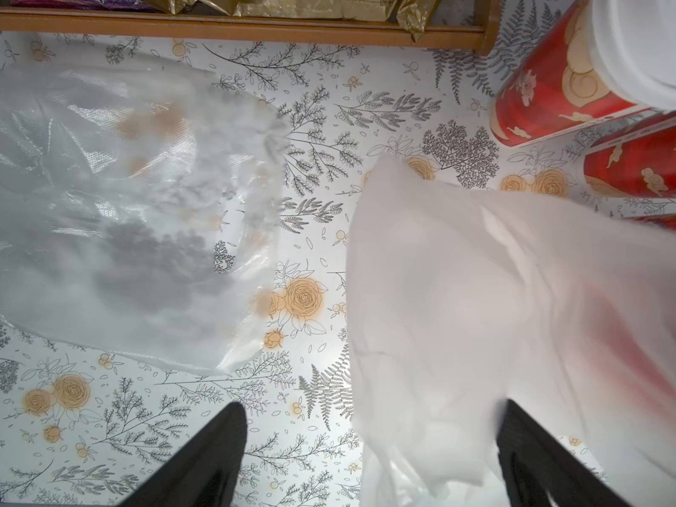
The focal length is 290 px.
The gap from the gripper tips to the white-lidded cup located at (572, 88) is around 20.4 centimeters.
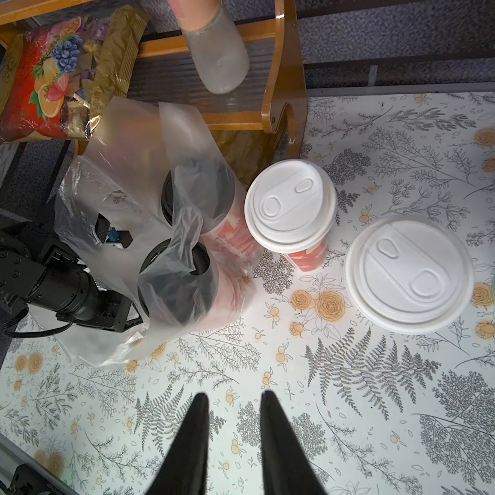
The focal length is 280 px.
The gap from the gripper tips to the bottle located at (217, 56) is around 34.3 centimeters.
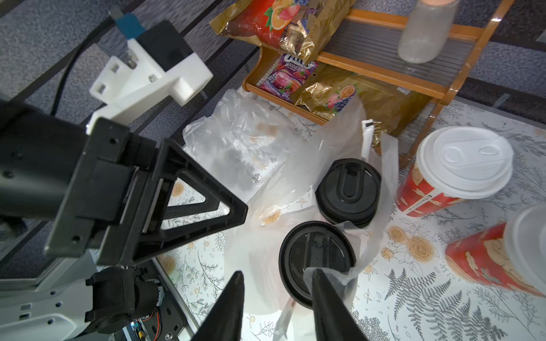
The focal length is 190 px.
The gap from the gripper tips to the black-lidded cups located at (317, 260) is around 13.2 centimeters.
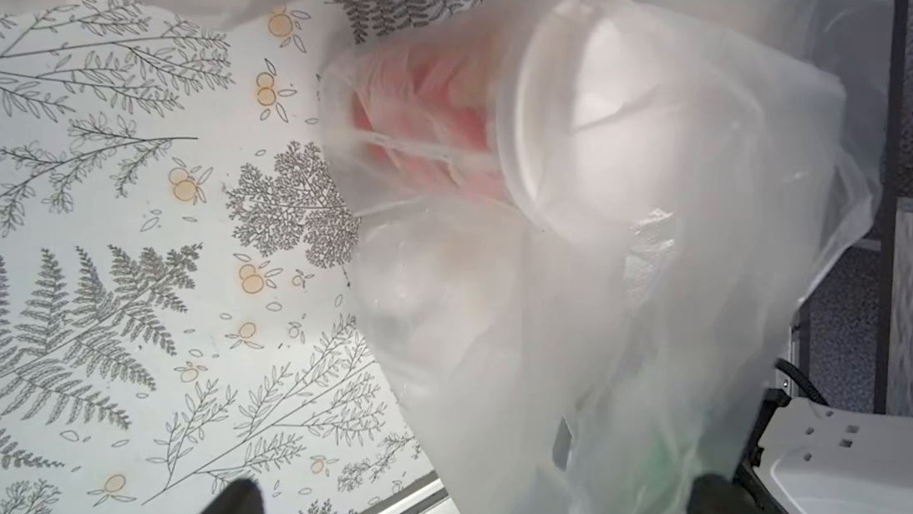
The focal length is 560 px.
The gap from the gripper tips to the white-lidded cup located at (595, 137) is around 11.6 centimeters.
